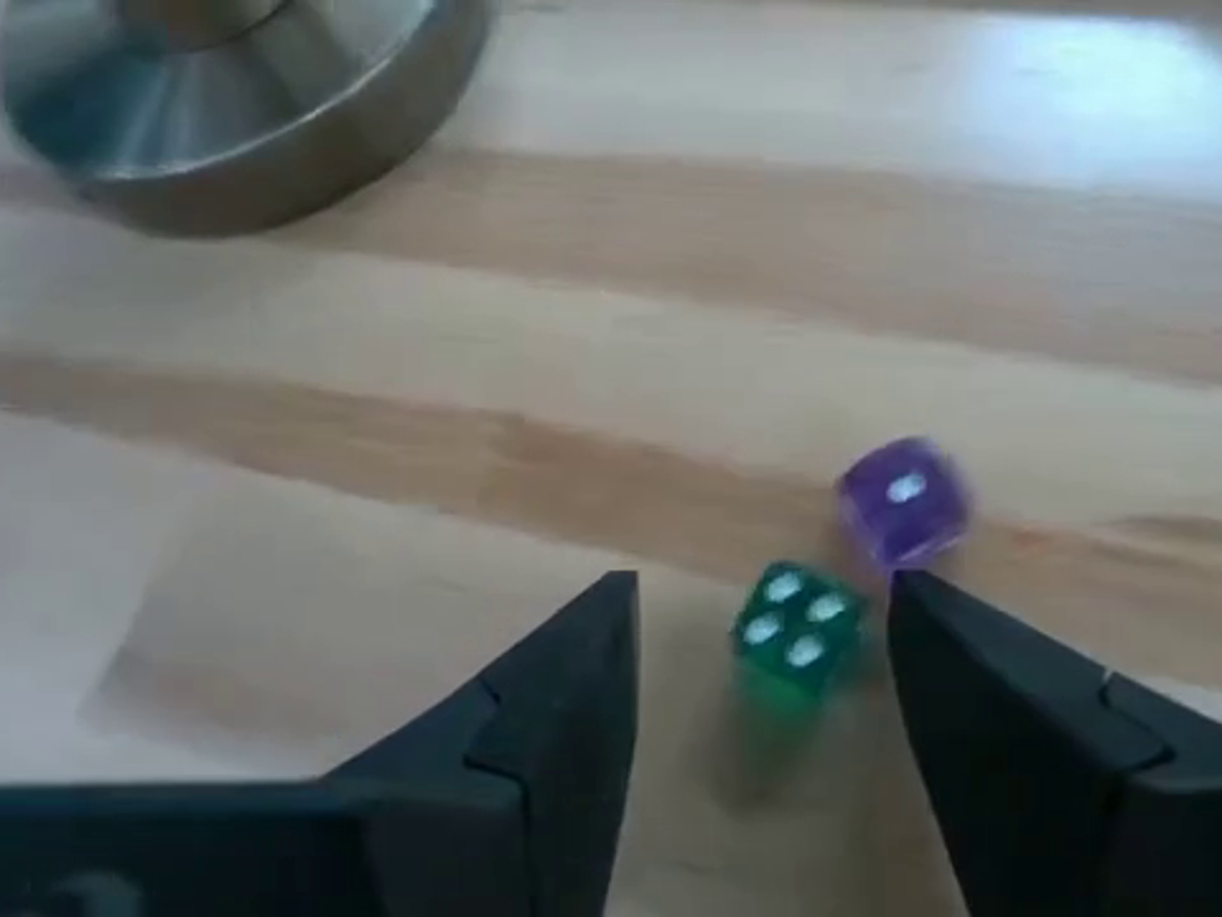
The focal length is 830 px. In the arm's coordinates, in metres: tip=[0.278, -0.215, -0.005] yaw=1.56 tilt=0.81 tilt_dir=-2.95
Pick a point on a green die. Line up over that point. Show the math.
Green die: pixel (798, 627)
Spot straight below the gripper: (778, 597)
Gap right in the picture ≈ 0.003 m
Gap up in the picture ≈ -0.004 m
Picture right, in the arm's axes = (cos(yaw), sin(yaw)) = (cos(1.56), sin(1.56)) = (0.011, 1.000)
Picture up, in the arm's axes = (-sin(yaw), cos(yaw)) = (-1.000, 0.011)
Move = gap right × picture right + gap up × picture up = 0.003 × (0.011, 1.000) + (-0.004) × (-1.000, 0.011) = (0.004, 0.003) m
New position = tip + move = (0.278, -0.215) + (0.004, 0.003) = (0.282, -0.212) m
Distance to move = √(0.004² + 0.003²) = 0.005 m
Lined up before moving (within 0.02 m)? 0.005 < 0.02, so yes
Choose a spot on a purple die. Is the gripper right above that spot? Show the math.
Purple die: pixel (905, 500)
Spot straight below the gripper: (778, 597)
Gap right in the picture ≈ 0.018 m
Gap up in the picture ≈ 0.012 m
Picture right, in the arm's axes = (cos(yaw), sin(yaw)) = (cos(1.56), sin(1.56)) = (0.011, 1.000)
Picture up, in the arm's axes = (-sin(yaw), cos(yaw)) = (-1.000, 0.011)
Move = gap right × picture right + gap up × picture up = 0.018 × (0.011, 1.000) + 0.012 × (-1.000, 0.011) = (-0.012, 0.018) m
New position = tip + move = (0.278, -0.215) + (-0.012, 0.018) = (0.266, -0.197) m
Distance to move = √((-0.012)² + 0.018²) = 0.022 m
Lined up (within 0.02 m)? 0.022 ≥ 0.02, so no
